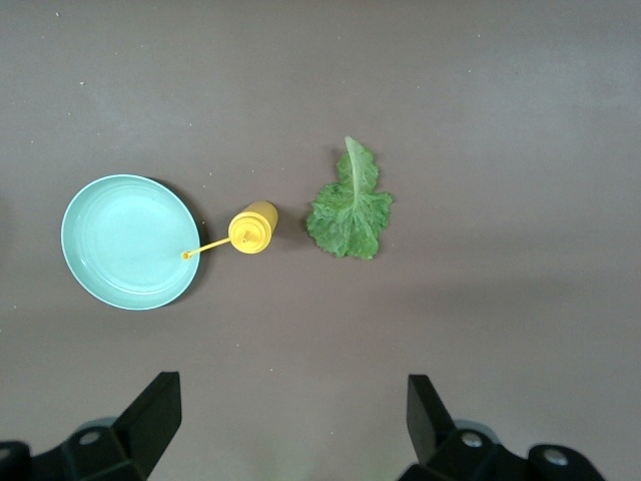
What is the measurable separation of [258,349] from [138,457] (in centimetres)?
50.8

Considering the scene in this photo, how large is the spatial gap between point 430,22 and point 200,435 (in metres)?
0.720

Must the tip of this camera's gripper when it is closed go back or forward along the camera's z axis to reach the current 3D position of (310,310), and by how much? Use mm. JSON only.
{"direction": "forward", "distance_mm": 434}

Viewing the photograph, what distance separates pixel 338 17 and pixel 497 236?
382 mm

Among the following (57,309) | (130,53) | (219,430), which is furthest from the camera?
(219,430)

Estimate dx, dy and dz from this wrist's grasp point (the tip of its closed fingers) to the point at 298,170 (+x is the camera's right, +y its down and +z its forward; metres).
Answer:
(-0.024, -0.162, 0.391)

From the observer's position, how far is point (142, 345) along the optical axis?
61.0 centimetres

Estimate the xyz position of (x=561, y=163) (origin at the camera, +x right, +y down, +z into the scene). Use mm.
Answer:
(342, -113, 551)

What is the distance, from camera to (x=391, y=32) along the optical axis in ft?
1.693

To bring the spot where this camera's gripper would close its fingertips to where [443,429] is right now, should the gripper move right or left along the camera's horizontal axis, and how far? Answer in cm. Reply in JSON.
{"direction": "right", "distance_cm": 4.6}

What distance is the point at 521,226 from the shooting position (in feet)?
1.871

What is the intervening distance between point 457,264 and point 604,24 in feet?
1.227

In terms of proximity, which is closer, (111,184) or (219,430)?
(111,184)

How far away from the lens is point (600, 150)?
54.8cm

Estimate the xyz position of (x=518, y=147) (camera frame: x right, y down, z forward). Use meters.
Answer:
(0.277, -0.134, 0.547)

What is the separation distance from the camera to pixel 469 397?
0.628 m

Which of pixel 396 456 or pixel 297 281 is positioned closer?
pixel 297 281

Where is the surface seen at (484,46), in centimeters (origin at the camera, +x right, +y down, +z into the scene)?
(21.8, -26.5, 52.0)

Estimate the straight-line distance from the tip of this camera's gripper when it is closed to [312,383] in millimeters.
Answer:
489

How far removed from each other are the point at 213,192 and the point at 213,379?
299 millimetres

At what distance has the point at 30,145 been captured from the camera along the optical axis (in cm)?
54.6

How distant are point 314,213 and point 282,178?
69 mm

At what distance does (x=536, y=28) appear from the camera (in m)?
0.515

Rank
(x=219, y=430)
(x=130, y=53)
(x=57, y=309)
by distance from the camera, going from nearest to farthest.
(x=130, y=53) < (x=57, y=309) < (x=219, y=430)

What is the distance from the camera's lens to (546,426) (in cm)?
63.9

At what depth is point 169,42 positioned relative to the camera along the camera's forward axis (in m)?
0.518

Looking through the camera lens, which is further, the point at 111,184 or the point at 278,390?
the point at 278,390
